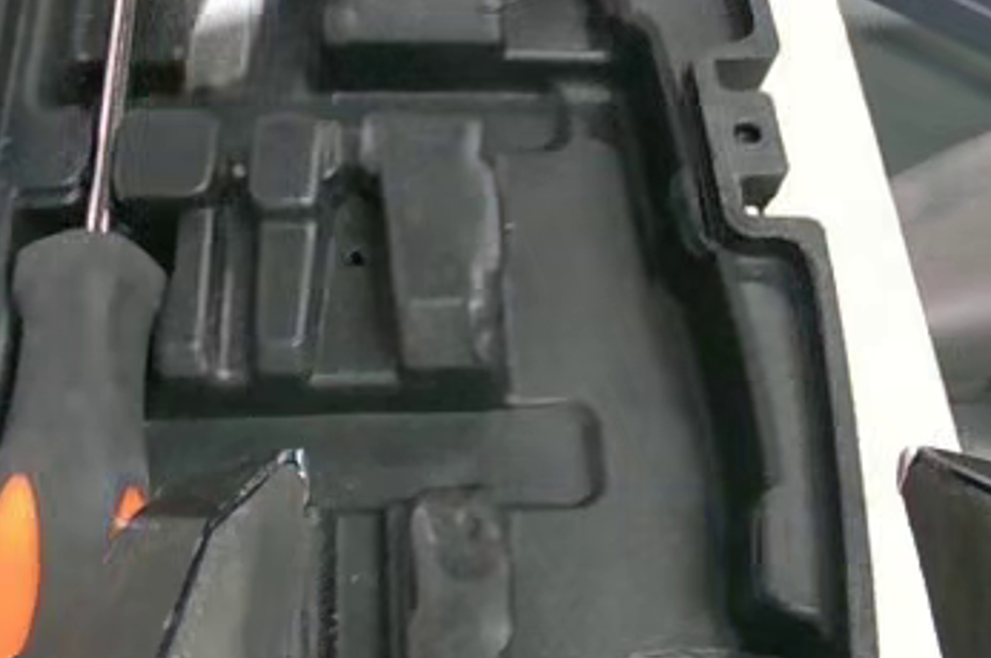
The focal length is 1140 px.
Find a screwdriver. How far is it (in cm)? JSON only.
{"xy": [67, 482], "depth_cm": 16.4}
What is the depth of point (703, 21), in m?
0.217
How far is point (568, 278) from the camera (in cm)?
21.0
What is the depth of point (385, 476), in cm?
19.0
